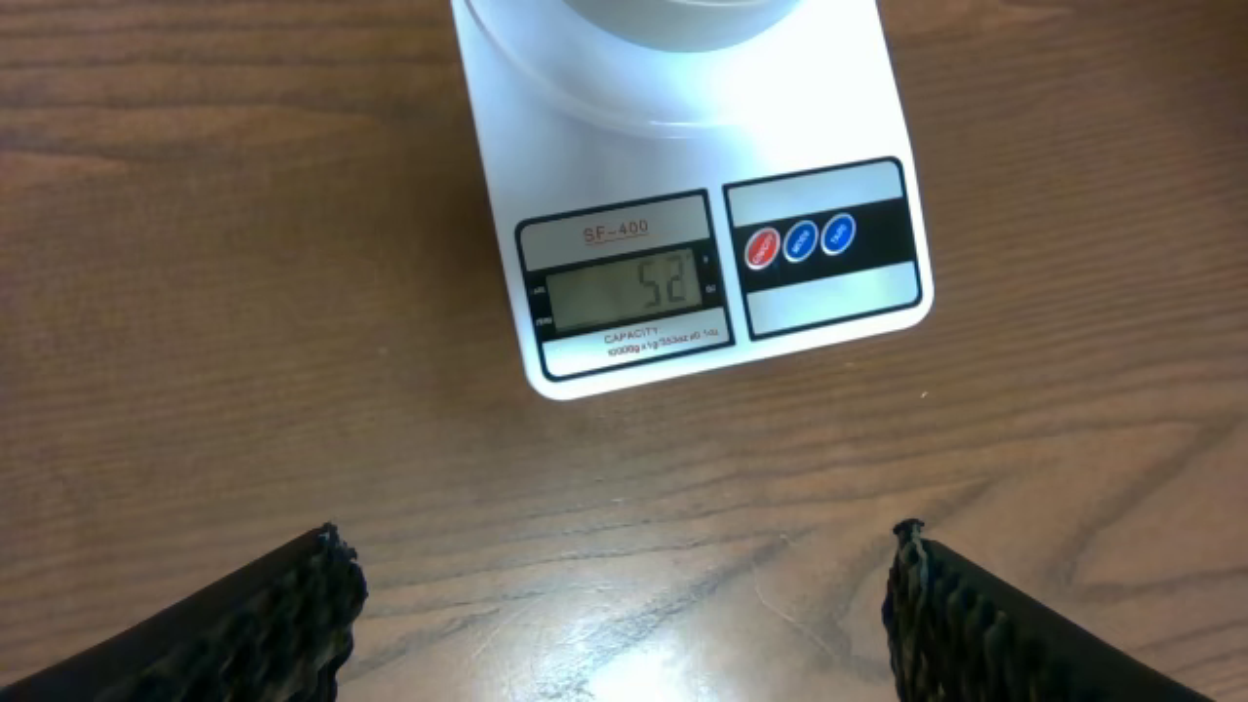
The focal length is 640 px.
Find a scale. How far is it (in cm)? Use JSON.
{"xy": [699, 172], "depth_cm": 21.8}
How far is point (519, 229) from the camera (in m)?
0.211
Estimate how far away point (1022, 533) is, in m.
0.244
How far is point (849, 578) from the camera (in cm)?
23.5
